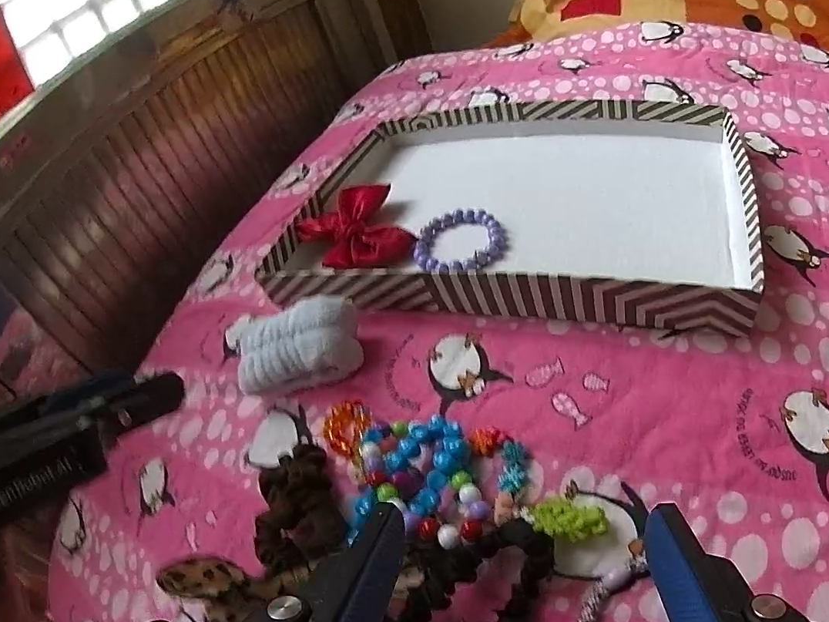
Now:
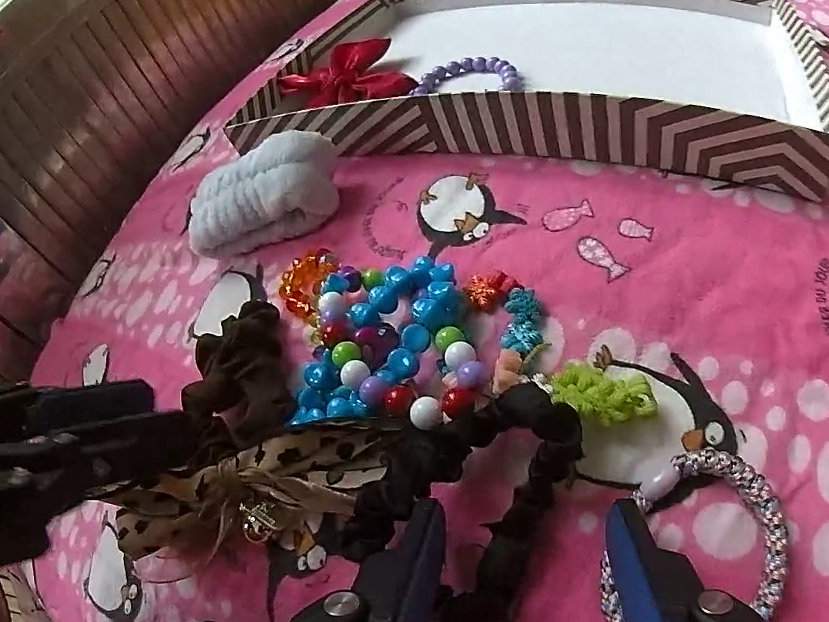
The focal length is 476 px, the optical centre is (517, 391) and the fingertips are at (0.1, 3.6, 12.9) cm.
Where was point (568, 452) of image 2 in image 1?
[544, 564]
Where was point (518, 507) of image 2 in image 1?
[515, 597]
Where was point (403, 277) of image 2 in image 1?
[424, 433]
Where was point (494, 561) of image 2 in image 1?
out of view
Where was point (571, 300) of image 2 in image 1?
[548, 446]
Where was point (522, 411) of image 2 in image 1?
[514, 538]
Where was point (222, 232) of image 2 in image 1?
[268, 380]
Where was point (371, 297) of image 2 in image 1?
[401, 448]
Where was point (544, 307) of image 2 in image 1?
[528, 453]
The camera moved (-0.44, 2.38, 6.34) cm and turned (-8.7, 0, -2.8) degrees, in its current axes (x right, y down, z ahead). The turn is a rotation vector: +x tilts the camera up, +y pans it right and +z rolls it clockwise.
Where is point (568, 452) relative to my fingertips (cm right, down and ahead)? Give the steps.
Same point in image 1: (544, 564)
Lens distortion: too large to triangulate
Estimated depth ≈ 12.2 cm
Right of the camera = (x − centre x) × depth / focal length = (568 − 517) × 12.2 / 476 = 1.3 cm
Down from the camera = (y − centre y) × depth / focal length = (452 − 391) × 12.2 / 476 = 1.6 cm
From the fingertips = (right, down, depth) − fingertips = (1.3, 1.6, 12.2) − (0.1, 3.6, 12.9) = (1.2, -2.0, -0.7) cm
Would the fingertips close on that exact spot? no
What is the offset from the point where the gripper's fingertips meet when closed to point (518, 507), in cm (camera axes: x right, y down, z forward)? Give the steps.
Same point in image 1: (515, 597)
Lens distortion: small
Corrected for the turn = (515, 597) rotated by (8.7, 0, 2.8) degrees = (507, 516)
Disparity in x = 507 − 518 = -11 px
Pixels from centre = 507 − 517 = -10 px
Depth = (focal length × move right − pixels from centre × move ahead) / disparity = (476 × (-0.44) − (-10) × 6.34) / (-11) = (-209.44 − (-63.4)) / (-11) = -146.04 / (-11) = 13.3 cm
Right of the camera = (x − centre x) × depth / focal length = (518 − 517) × 13.3 / 476 = 0.0 cm
Down from the camera = (y − centre y) × depth / focal length = (507 − 391) × 13.3 / 476 = 3.2 cm
From the fingertips = (right, down, depth) − fingertips = (0.0, 3.2, 13.3) − (0.1, 3.6, 12.9) = (-0.1, -0.4, 0.4) cm
Would the fingertips close on that exact spot? yes
